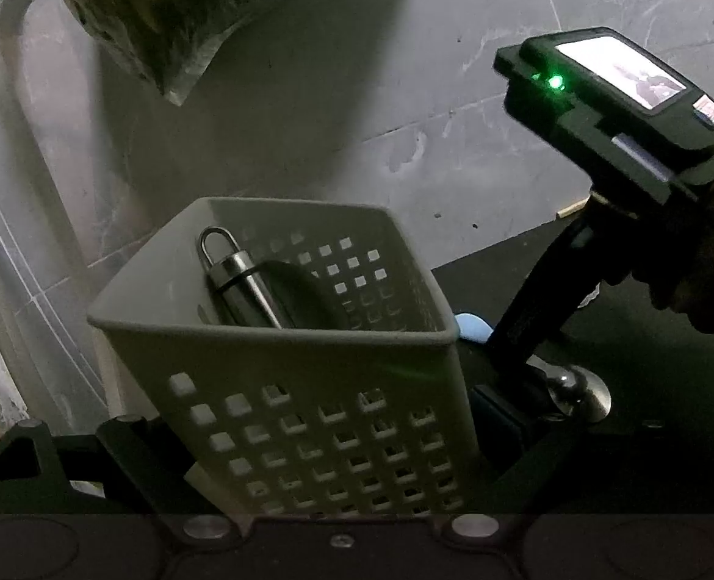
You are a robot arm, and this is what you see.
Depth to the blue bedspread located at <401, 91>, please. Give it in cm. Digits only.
Not in this picture
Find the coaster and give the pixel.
Not in view
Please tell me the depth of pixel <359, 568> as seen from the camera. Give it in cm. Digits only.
5.0
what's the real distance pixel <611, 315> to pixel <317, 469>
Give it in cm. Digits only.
26.7
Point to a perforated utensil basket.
<301, 389>
